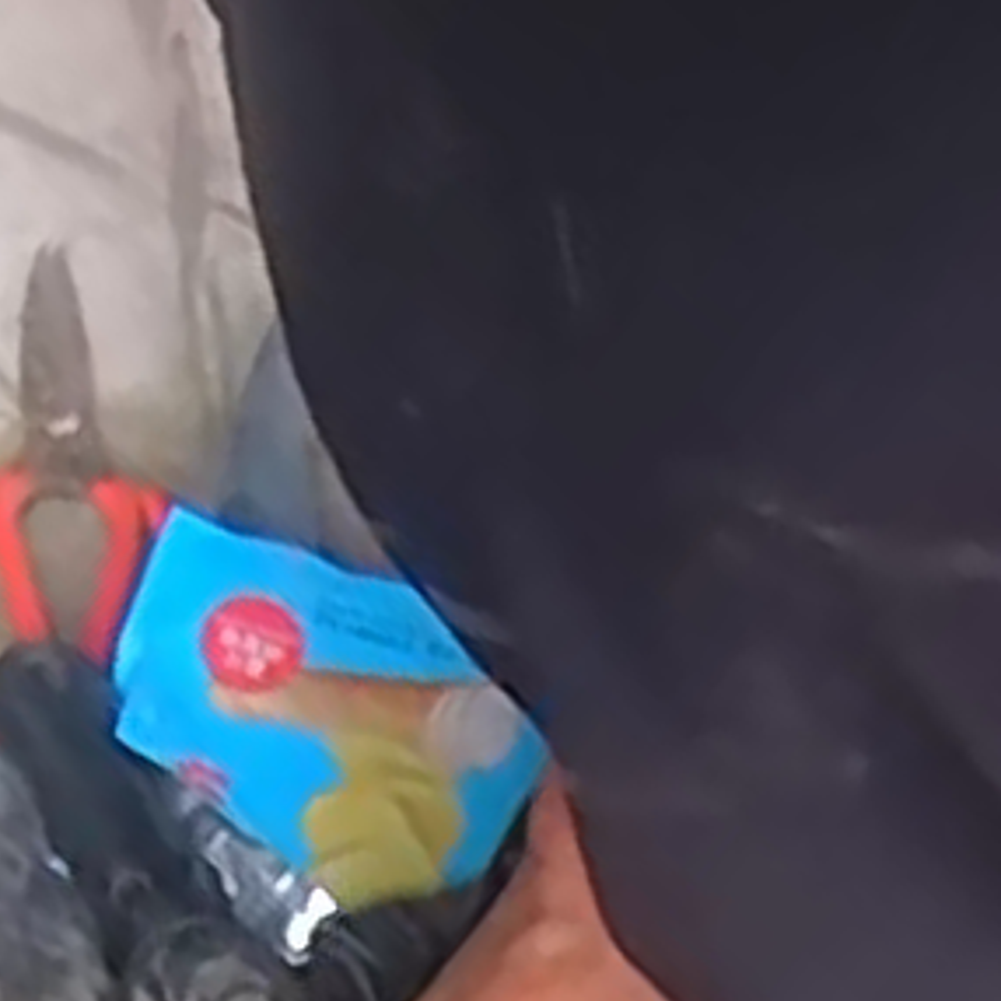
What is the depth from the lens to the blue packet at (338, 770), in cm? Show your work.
Edges: (144, 562), (499, 853)
True size across the line of sight ≈ 11.5 cm
Size in the image = √((499 - 144)² + (853 - 562)²) = 459 px
Focal length ≈ 2280 px
Depth = focal length · true size / size in the image = 2280 · 11.5 / 459 = 57.1 cm
